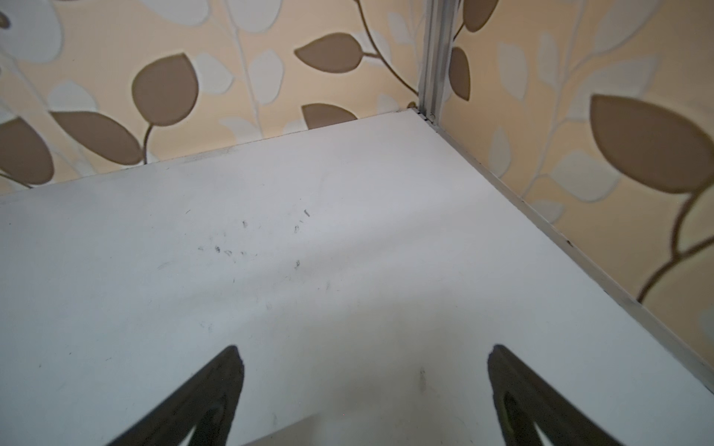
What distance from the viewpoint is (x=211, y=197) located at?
316mm

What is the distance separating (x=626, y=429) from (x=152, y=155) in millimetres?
614

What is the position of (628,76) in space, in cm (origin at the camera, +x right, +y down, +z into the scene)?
(22.4, -11.2, 21.1)

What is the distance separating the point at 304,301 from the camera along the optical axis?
21.4cm

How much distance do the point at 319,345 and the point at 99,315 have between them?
0.193 meters

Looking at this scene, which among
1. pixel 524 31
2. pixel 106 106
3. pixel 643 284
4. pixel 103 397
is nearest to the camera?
pixel 103 397

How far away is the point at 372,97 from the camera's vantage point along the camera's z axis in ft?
1.593

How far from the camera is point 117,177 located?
0.355m

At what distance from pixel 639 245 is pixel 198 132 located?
1.925 feet

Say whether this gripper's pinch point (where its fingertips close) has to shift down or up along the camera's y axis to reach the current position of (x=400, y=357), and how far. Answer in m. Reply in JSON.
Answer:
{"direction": "down", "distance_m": 0.046}

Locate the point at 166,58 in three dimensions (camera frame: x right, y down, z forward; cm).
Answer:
(-27.9, -21.1, 35.3)

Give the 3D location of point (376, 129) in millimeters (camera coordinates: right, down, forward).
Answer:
(22, -136, 416)

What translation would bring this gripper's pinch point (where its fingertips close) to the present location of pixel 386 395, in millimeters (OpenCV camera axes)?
(16, 61, 73)

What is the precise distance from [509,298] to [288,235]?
21.4cm

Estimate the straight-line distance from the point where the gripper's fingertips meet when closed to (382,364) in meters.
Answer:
0.099

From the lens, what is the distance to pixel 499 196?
0.978ft

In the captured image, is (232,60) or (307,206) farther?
(232,60)

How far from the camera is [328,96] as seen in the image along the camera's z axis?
457mm

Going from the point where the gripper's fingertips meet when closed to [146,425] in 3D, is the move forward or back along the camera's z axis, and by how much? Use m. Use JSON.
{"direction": "back", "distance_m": 0.035}

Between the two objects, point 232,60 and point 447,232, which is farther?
point 232,60

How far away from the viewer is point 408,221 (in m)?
0.273

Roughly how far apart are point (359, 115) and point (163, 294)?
1.325 feet

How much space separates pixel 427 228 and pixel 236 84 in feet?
1.217

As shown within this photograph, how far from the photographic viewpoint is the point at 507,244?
0.249 meters

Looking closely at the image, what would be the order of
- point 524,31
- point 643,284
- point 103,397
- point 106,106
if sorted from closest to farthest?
point 103,397 < point 643,284 < point 524,31 < point 106,106

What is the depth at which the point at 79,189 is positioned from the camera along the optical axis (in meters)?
0.340

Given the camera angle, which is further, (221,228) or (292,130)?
(292,130)
